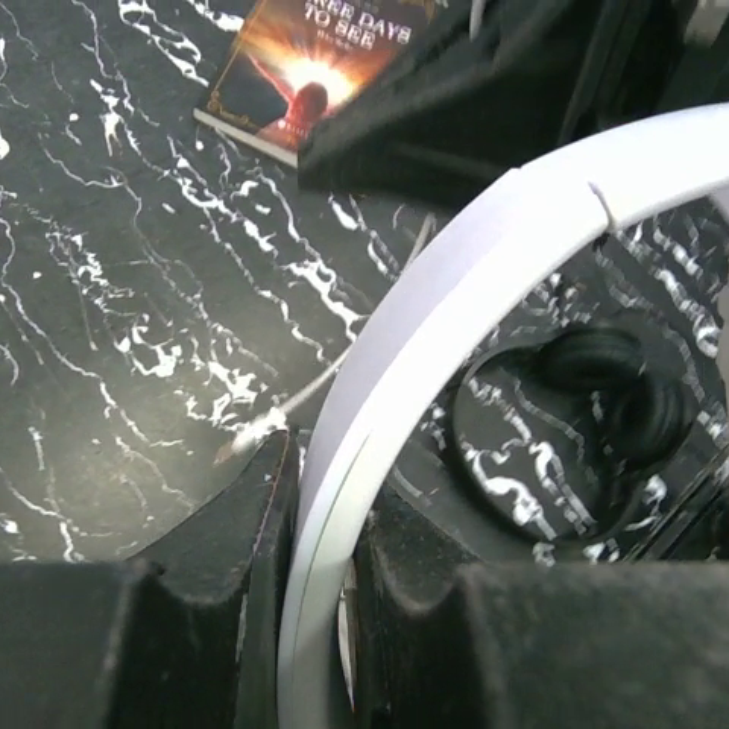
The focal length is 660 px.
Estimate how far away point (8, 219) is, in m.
0.439
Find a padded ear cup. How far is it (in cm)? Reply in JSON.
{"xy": [593, 357], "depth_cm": 47.8}
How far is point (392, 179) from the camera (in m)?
0.211
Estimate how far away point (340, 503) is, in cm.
8.3
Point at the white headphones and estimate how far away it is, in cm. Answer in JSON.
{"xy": [678, 155], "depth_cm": 7.0}
